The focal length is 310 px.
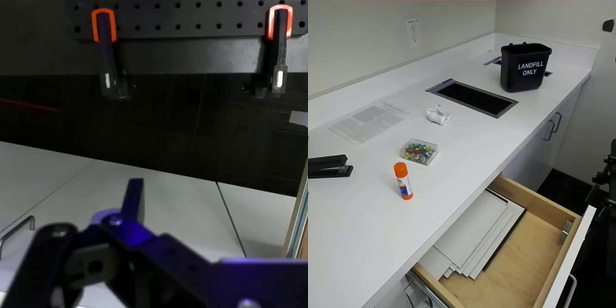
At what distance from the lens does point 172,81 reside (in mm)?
1239

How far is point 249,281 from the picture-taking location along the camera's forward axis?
0.082 metres

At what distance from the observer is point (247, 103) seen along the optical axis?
1.240m

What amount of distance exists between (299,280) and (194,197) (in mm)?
862

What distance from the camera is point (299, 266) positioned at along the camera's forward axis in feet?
0.302

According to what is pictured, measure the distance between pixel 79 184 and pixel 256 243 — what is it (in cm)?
47.9

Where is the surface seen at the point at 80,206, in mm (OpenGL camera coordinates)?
(-164, -119, -711)

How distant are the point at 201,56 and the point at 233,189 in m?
0.763

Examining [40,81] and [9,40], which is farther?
[40,81]

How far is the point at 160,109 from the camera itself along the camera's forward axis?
1.262 meters

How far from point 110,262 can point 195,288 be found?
0.161 feet

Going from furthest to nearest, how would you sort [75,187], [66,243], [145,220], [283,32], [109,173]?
[109,173] → [75,187] → [145,220] → [283,32] → [66,243]

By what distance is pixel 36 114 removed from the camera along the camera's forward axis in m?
1.297

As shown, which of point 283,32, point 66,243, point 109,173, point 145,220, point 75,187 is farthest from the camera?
point 109,173

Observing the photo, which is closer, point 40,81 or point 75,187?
point 75,187

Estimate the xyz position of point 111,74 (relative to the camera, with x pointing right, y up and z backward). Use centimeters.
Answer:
(-5.3, 10.2, -40.5)

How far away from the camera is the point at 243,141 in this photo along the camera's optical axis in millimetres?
1271

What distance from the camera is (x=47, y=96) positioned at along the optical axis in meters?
1.279

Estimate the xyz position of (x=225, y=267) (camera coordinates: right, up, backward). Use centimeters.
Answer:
(2.0, -3.2, -8.7)

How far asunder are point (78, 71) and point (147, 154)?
2.865ft

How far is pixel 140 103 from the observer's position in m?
1.262

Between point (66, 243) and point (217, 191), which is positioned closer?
point (66, 243)

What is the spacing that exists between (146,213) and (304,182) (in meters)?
0.365
